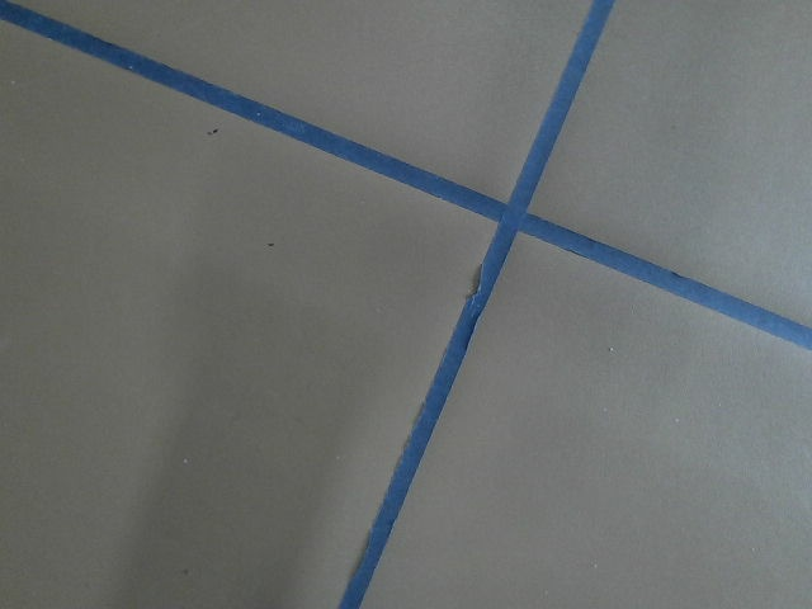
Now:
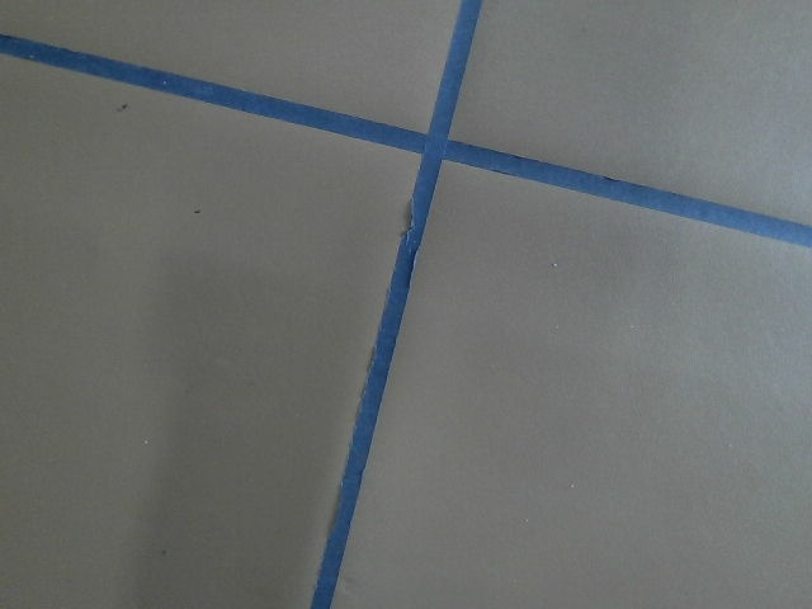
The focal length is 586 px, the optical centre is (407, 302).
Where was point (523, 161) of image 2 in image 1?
[596, 245]
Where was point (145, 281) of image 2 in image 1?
[208, 304]
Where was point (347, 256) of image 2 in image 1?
[410, 310]
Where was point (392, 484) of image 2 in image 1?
[420, 538]
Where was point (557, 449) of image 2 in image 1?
[586, 528]
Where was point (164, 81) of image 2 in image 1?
[258, 113]
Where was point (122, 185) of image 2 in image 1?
[201, 208]
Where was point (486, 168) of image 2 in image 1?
[559, 245]
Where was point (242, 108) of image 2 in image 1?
[331, 151]
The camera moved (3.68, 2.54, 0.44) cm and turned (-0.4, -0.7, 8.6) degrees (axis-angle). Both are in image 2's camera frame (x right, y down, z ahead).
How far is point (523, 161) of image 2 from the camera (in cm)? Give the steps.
In image 1: (596, 245)
Lens distortion: small
Without the rotation = (596, 245) rotated by (0.4, 0.7, -8.6) degrees = (593, 212)
Disparity in x = 593 - 523 = 70 px
Pixels from centre = 593 - 407 = 186 px
Depth = (focal length · move right - pixels from centre · move ahead) / disparity = (586 · 3.68 - 186 · 0.44) / 70 = (2156.48 - 81.84) / 70 = 2074.64 / 70 = 29.6 cm
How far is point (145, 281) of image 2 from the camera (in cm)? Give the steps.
In image 1: (208, 304)
Lens distortion: small
Without the rotation = (208, 304) rotated by (0.4, 0.7, -8.6) degrees = (218, 329)
Disparity in x = 218 - 145 = 73 px
Pixels from centre = 218 - 407 = -189 px
Depth = (focal length · move right - pixels from centre · move ahead) / disparity = (586 · 3.68 - (-189) · 0.44) / 73 = (2156.48 - (-83.16)) / 73 = 2239.64 / 73 = 30.7 cm
